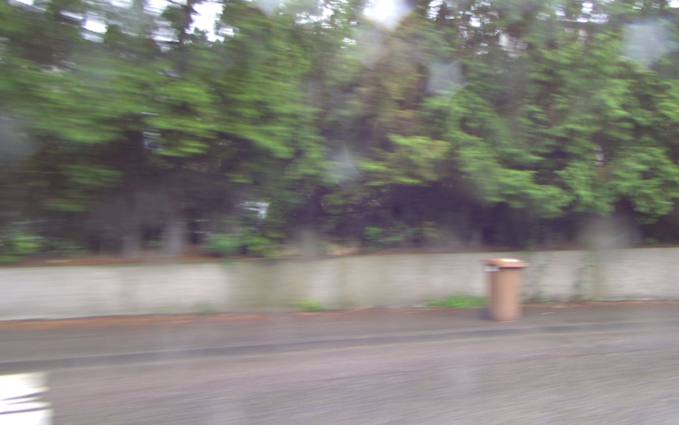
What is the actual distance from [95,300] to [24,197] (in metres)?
1.60

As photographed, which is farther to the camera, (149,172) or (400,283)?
(400,283)

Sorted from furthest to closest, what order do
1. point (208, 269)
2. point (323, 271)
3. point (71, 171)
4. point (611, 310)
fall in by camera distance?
1. point (611, 310)
2. point (323, 271)
3. point (208, 269)
4. point (71, 171)

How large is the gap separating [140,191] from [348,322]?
3.65m

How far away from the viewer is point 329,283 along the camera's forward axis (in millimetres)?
8414

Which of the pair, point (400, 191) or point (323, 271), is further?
point (400, 191)

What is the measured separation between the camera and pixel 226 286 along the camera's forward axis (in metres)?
7.73

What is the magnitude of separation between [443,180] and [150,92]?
17.1 feet

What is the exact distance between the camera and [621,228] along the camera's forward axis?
11377mm

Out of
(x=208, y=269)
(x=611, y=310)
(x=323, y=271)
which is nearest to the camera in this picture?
(x=208, y=269)

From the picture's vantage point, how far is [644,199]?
9.59 meters

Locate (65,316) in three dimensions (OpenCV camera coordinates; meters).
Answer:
(-3.60, 1.32, 6.83)

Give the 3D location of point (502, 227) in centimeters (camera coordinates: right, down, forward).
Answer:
(331, 29, 1020)

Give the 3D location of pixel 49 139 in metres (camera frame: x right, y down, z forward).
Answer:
(-3.97, -0.95, 7.22)

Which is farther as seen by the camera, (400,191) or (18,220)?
(400,191)

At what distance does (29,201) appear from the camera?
6.96 m

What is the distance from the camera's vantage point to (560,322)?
7614 millimetres

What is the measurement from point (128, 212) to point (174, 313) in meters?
1.57

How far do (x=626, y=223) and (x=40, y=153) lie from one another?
38.4 feet

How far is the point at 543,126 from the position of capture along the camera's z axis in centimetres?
885

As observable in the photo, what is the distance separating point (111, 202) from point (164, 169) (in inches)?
35.0

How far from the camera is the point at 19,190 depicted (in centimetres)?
682

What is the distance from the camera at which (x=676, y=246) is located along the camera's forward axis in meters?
11.3
